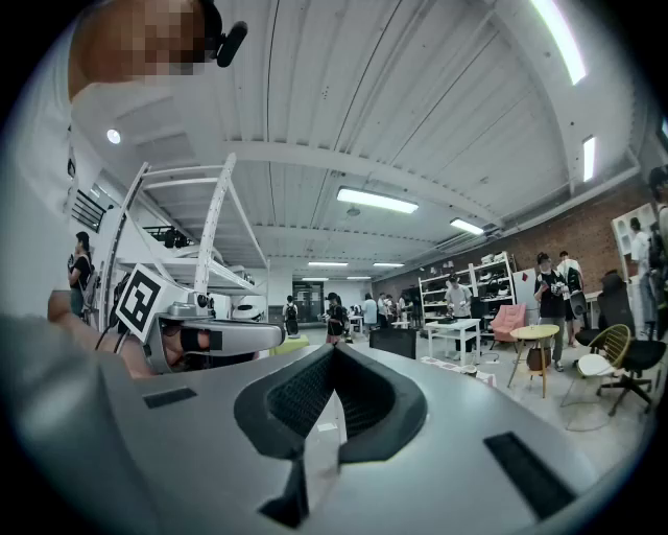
closer to viewer pixel (289, 186) vs pixel (340, 274) = Pixel (289, 186).
distance from camera to pixel (440, 283) = 455 cm.
closest between pixel (326, 126) and pixel (341, 207) = Pixel (326, 126).
line length pixel (422, 218) to pixel (289, 186) = 272 cm.
estimated depth of pixel (422, 218) = 308 cm.
